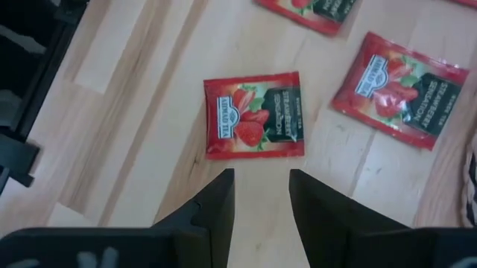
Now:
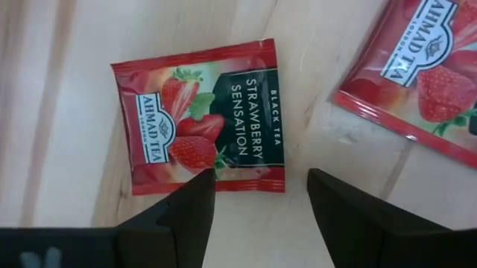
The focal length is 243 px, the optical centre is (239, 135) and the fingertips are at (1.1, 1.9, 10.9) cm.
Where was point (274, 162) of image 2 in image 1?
[297, 138]
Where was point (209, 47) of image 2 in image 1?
[262, 73]
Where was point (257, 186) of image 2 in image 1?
[287, 153]
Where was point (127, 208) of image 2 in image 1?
[198, 171]
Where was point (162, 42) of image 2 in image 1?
[234, 70]
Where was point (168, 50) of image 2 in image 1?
[238, 74]
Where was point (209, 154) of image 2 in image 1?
[259, 133]
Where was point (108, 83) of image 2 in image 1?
[198, 90]
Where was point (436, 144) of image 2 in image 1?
[386, 130]
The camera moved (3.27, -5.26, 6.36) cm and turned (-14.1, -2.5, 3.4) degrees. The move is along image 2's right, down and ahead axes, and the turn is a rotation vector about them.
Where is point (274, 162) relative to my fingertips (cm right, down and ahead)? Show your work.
Match in image 1: (297, 138)
Lens distortion: small
Corrected for the turn = (297, 138) rotated by (14.1, 2.5, -3.4) degrees = (309, 73)
Disparity in y = 73 − 162 = -89 px
Pixels from centre = 73 − 135 = -62 px
Depth = (focal length × move down − pixels from centre × move ahead) ÷ disparity = (243 × (-5.26) − (-62) × 6.36) ÷ (-89) = (-1278.18 − (-394.32)) ÷ (-89) = -883.86 ÷ (-89) = 9.9 cm
Right of the camera = (x − centre x) × depth ÷ focal length = (274 − 239) × 9.9 ÷ 243 = 1.4 cm
Down from the camera = (y − centre y) × depth ÷ focal length = (162 − 135) × 9.9 ÷ 243 = 1.1 cm
Offset = (right, down, depth) − fingertips = (1.4, 1.1, 9.9) − (1.1, 1.9, 10.9) = (0.3, -0.8, -1.0) cm
If I closed now, would that point be between the fingertips? maybe
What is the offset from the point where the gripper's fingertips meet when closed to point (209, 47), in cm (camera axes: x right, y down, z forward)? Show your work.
Match in image 1: (262, 73)
Lens distortion: small
Corrected for the turn = (262, 73) rotated by (14.1, 2.5, -3.4) degrees = (270, 1)
Disparity in x = 270 − 209 = 61 px
Pixels from centre = 270 − 239 = 31 px
Depth = (focal length × move right − pixels from centre × move ahead) ÷ disparity = (243 × 3.27 − 31 × 6.36) ÷ 61 = (794.61 − 197.16) ÷ 61 = 597.45 ÷ 61 = 9.8 cm
Right of the camera = (x − centre x) × depth ÷ focal length = (209 − 239) × 9.8 ÷ 243 = -1.2 cm
Down from the camera = (y − centre y) × depth ÷ focal length = (47 − 135) × 9.8 ÷ 243 = -3.5 cm
Offset = (right, down, depth) − fingertips = (-1.2, -3.5, 9.8) − (1.1, 1.9, 10.9) = (-2.3, -5.4, -1.1) cm
If I closed now, would that point be between the fingertips? no
